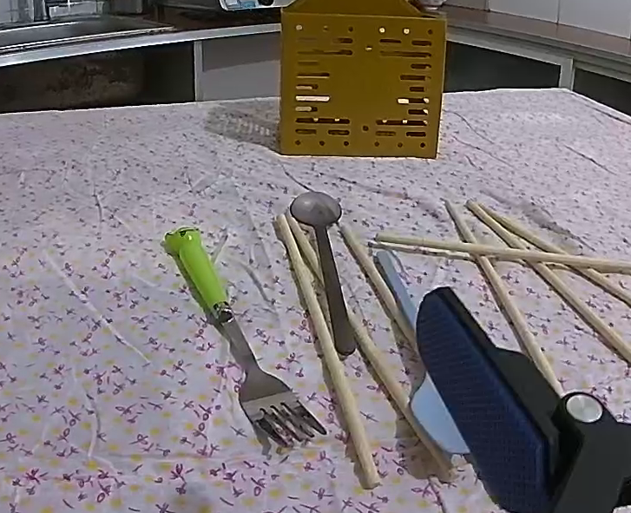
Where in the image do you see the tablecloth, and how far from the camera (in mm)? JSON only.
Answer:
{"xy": [38, 201], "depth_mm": 365}

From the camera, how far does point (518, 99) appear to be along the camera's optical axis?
2.317 ft

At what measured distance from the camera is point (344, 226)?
36.3cm

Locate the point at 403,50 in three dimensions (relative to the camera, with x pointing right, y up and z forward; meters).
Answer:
(0.083, 0.176, 0.448)

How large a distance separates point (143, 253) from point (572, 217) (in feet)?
1.057

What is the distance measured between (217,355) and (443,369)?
16.1 centimetres

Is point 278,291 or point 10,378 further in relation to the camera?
point 278,291

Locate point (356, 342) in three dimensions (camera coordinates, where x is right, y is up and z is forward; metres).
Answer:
(0.021, -0.043, 0.268)

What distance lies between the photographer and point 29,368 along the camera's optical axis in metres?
0.223

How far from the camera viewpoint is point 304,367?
0.250 meters

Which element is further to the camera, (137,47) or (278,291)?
(137,47)

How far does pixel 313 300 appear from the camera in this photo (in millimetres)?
288

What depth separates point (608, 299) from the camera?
303mm

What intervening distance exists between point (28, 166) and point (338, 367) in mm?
336

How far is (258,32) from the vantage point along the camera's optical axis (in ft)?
3.972

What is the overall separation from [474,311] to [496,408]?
21.5 cm

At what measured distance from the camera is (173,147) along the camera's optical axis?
0.474 meters
